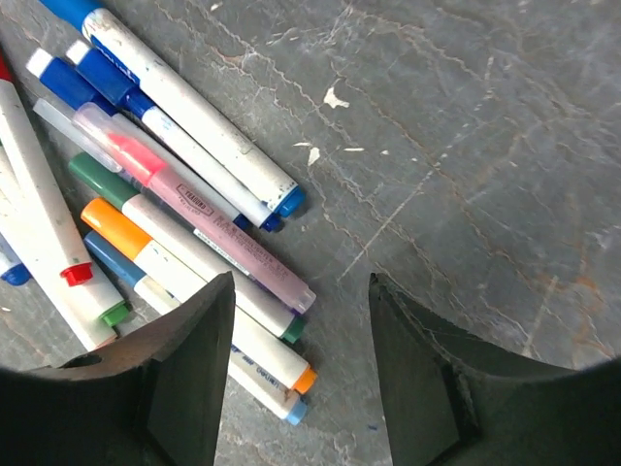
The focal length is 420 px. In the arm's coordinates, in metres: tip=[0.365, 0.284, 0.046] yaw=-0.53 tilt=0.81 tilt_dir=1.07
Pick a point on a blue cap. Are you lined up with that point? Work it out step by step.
Blue cap: at (121, 266)
Where the gripper would land if lowered vertically: (305, 266)
Gap right in the picture ≈ -0.079 m
Gap up in the picture ≈ 0.001 m
Picture right, in the arm's axes = (cos(yaw), sin(yaw)) = (cos(-0.53), sin(-0.53)) = (0.863, -0.506)
Picture up, in the arm's axes = (-sin(yaw), cos(yaw)) = (0.506, 0.863)
Move = gap right × picture right + gap up × picture up = -0.079 × (0.863, -0.506) + 0.001 × (0.506, 0.863) = (-0.068, 0.041) m
Goal = tip + move = (0.365, 0.284) + (-0.068, 0.041) = (0.297, 0.325) m
Length of the move = √((-0.068)² + 0.041²) = 0.079 m
Lined up (within 0.02 m)? 0.079 ≥ 0.02, so no
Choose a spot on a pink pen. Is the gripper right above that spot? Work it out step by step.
Pink pen: at (118, 136)
Where the gripper would land if lowered vertically: (305, 266)
Gap right in the picture ≈ -0.074 m
Gap up in the picture ≈ 0.055 m
Picture right, in the arm's axes = (cos(yaw), sin(yaw)) = (cos(-0.53), sin(-0.53)) = (0.863, -0.506)
Picture up, in the arm's axes = (-sin(yaw), cos(yaw)) = (0.506, 0.863)
Move = gap right × picture right + gap up × picture up = -0.074 × (0.863, -0.506) + 0.055 × (0.506, 0.863) = (-0.036, 0.085) m
Goal = tip + move = (0.365, 0.284) + (-0.036, 0.085) = (0.329, 0.369) m
Length of the move = √((-0.036)² + 0.085²) = 0.092 m
Lined up (within 0.02 m)? 0.092 ≥ 0.02, so no
